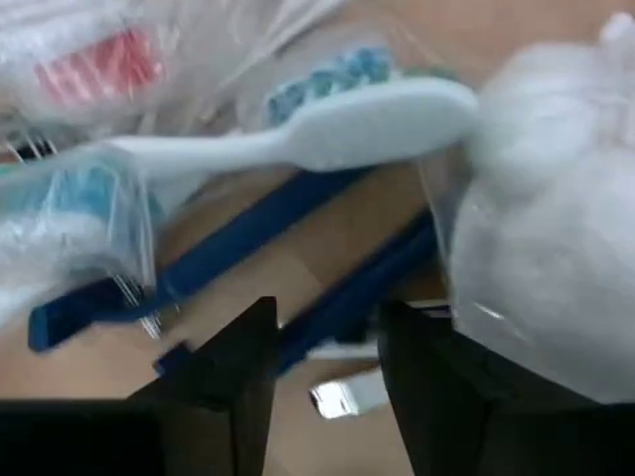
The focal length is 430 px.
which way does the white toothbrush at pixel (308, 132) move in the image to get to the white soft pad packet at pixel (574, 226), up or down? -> down
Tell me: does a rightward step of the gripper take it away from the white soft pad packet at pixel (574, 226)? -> no
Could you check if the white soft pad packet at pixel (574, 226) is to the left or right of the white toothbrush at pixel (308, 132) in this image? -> right
